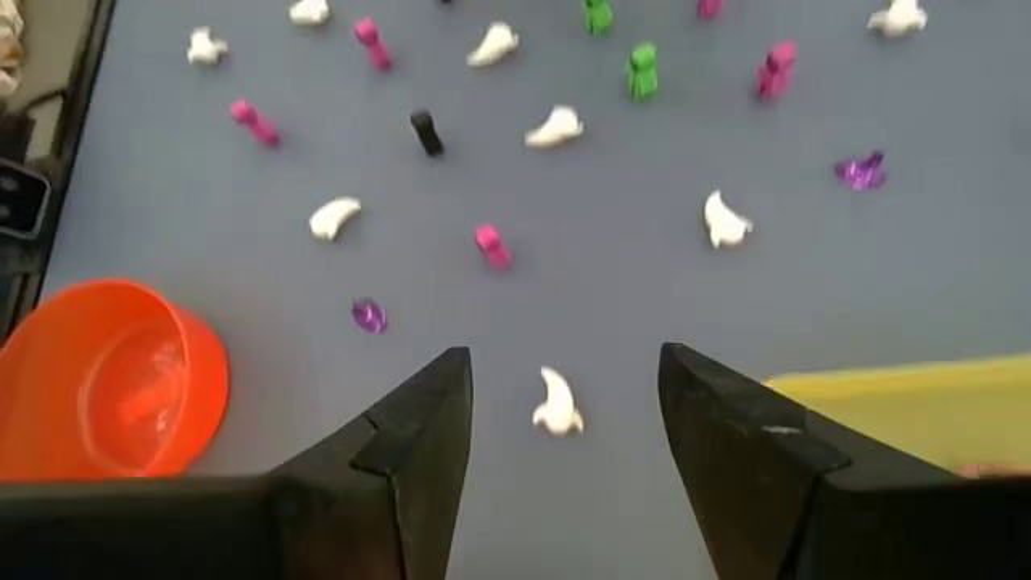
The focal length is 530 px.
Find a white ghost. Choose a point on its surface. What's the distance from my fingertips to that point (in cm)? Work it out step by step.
Where the fingertips would meet: at (563, 379), depth ≈ 10.9 cm
White ghost: at (554, 401), depth ≈ 26.3 cm
Forward = object depth - fingertip depth = 26.3 - 10.9 = 15.4 cm
Right of the fingertips ≈ 1.0 cm
Down from the fingertips ≈ 3.8 cm
Straight-line distance = √(forward² + right² + down²) = √(15.4² + 1.0² + 3.8²) = 15.9 cm
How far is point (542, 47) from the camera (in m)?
0.327
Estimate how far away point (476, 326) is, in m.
0.288
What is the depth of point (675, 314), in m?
0.273
